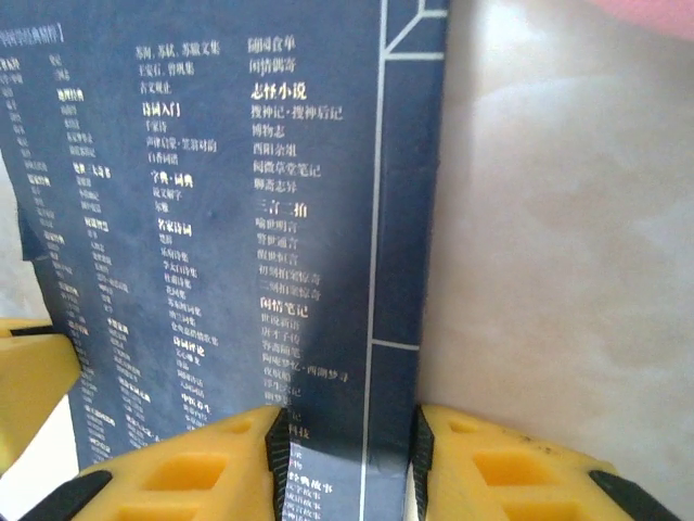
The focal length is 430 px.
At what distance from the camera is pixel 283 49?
0.073m

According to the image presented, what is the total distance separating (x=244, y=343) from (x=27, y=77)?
86mm

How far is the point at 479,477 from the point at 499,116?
0.184ft

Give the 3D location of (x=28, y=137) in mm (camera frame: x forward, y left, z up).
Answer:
(112, 84, 34)

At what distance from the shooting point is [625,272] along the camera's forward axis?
0.067 metres

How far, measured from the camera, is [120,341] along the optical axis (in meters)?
0.121

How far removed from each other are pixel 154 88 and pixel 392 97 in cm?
5.2

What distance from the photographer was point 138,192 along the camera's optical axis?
0.324 feet

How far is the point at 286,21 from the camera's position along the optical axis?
2.80 inches

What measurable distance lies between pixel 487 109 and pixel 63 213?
11.1cm

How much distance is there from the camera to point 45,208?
0.119 metres

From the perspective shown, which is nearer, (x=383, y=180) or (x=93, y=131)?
(x=383, y=180)

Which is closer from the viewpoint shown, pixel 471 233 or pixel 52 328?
pixel 471 233

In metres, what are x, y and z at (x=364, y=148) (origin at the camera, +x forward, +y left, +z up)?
(0.071, -0.003, 0.020)

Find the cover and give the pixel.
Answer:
(217,217)

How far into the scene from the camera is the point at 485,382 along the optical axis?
8.3cm

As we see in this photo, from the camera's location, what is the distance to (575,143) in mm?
65

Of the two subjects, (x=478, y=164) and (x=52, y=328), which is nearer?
(x=478, y=164)
